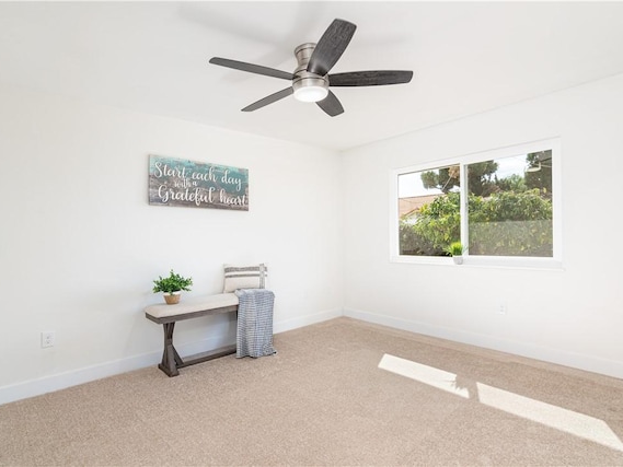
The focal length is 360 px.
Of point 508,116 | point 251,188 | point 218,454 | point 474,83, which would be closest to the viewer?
point 218,454

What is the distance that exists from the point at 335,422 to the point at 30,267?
257 cm

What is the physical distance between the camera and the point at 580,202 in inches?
120

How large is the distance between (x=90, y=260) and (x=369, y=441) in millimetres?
2612

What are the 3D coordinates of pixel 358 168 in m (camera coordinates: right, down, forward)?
(0.65, -0.90, 4.98)

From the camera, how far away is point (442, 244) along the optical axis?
13.6 ft

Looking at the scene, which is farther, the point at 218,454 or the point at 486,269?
the point at 486,269

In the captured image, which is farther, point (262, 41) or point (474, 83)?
point (474, 83)

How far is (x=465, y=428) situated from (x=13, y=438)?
273 centimetres

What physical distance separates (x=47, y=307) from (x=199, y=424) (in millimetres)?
1643

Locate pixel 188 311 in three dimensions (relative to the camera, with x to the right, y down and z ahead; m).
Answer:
(-1.07, 0.68, 3.11)

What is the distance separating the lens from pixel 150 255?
134 inches

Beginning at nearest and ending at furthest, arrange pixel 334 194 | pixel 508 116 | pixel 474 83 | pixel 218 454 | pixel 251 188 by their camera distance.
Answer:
1. pixel 218 454
2. pixel 474 83
3. pixel 508 116
4. pixel 251 188
5. pixel 334 194

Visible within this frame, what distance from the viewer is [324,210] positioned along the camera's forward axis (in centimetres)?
501

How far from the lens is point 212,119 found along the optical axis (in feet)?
11.9

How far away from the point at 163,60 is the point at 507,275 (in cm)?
349

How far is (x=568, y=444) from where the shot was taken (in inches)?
78.9

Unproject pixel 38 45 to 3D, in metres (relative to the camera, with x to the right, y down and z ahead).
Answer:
(-1.69, -1.17, 2.21)

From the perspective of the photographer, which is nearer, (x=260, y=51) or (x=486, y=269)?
(x=260, y=51)

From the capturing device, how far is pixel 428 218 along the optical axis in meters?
4.30

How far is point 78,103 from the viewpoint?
9.86 feet

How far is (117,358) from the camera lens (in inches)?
125

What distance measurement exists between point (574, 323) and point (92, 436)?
146 inches
